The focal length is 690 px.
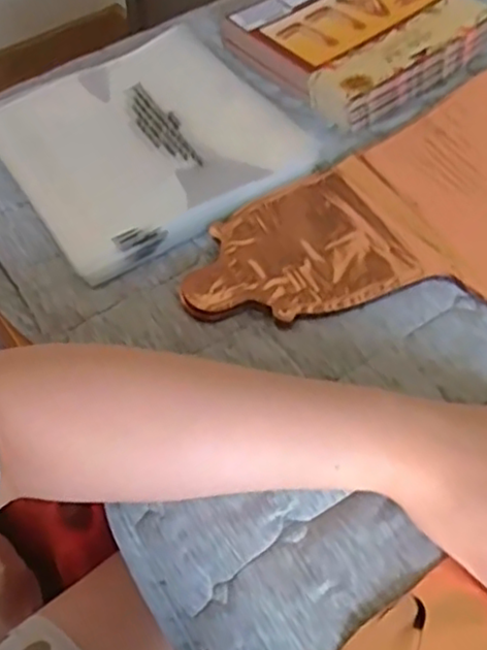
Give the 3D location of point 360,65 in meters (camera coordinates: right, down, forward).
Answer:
(0.101, -0.224, 0.596)

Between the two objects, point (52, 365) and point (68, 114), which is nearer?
point (52, 365)

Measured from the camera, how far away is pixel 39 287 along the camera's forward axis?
49.0cm

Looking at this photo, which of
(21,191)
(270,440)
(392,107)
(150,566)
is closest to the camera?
(270,440)

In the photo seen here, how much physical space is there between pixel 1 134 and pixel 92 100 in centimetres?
8.2

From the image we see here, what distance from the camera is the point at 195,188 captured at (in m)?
0.544

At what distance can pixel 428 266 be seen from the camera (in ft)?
1.666

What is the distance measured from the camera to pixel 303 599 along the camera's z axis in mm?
378

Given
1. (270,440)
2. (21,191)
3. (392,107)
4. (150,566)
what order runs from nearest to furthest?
(270,440) → (150,566) → (21,191) → (392,107)

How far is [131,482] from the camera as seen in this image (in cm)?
38.8

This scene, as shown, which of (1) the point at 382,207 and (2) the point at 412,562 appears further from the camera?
(1) the point at 382,207

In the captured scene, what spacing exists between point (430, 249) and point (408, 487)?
20.5cm

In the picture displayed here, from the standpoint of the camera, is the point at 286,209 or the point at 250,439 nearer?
the point at 250,439

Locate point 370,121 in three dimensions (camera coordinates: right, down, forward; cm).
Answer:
(10.9, -17.5, 59.3)

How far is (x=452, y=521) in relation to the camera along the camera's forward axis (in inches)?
14.91

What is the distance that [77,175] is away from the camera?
0.554m

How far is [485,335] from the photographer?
1.561 feet

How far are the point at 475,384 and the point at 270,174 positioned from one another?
0.712 ft

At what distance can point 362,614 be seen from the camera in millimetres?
374

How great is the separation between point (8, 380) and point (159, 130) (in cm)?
27.8

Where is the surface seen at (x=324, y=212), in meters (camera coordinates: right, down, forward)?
(0.061, -0.086, 0.524)

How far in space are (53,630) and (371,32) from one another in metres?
0.589

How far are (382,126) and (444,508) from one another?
1.156ft
